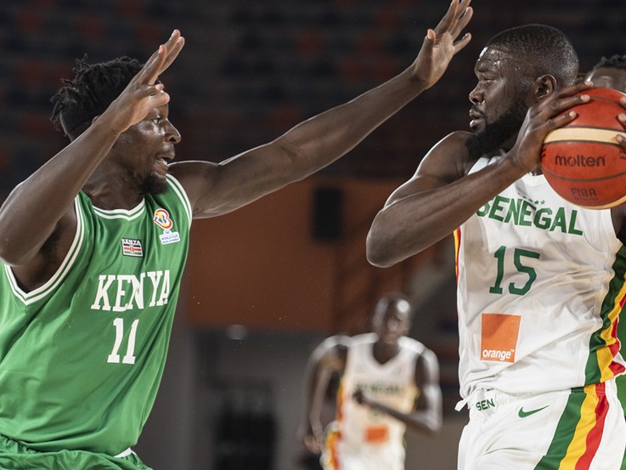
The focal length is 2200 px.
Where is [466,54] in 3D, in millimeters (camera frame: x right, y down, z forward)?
(1852, -2170, 26457)

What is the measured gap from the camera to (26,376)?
6.07m

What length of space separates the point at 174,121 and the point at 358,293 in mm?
2814

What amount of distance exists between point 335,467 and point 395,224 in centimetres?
998

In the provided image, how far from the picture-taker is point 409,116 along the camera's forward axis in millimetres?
24587

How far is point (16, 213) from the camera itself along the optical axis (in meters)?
5.58

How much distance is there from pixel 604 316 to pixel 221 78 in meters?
24.8

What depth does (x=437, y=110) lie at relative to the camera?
24.9 meters

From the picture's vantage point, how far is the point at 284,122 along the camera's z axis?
27.6 metres

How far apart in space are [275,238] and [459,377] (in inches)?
592

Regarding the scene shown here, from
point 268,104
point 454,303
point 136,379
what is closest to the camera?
point 136,379

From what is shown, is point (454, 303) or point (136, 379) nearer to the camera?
point (136, 379)

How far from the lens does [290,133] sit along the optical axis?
7.54 meters

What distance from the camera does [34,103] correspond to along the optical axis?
94.5 ft

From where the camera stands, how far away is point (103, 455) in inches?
240

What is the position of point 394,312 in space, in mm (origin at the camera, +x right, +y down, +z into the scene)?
(614, 582, 16545)

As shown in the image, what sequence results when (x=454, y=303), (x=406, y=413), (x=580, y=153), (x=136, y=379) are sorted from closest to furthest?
(x=580, y=153)
(x=136, y=379)
(x=406, y=413)
(x=454, y=303)

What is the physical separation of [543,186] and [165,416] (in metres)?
15.3

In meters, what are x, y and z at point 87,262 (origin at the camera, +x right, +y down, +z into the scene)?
(-0.63, 0.08, 6.12)

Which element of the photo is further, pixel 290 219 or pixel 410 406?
pixel 290 219

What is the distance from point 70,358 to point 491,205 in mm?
1271

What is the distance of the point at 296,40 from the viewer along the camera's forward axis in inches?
1236

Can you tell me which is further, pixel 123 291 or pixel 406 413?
pixel 406 413
